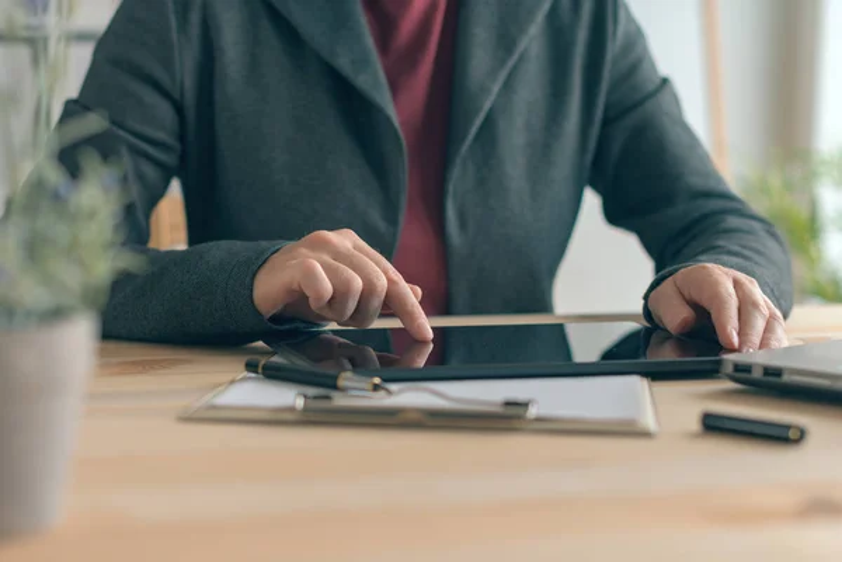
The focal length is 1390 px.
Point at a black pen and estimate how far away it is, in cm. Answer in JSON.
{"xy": [313, 375], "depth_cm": 68.2}
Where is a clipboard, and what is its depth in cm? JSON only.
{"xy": [435, 403], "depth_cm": 64.1}
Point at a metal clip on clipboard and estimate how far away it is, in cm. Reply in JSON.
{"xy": [416, 412], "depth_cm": 62.6}
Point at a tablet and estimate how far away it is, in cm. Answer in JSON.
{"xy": [501, 351], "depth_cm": 78.3}
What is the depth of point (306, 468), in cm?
57.1
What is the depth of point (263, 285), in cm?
82.6
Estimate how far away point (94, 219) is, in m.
0.473
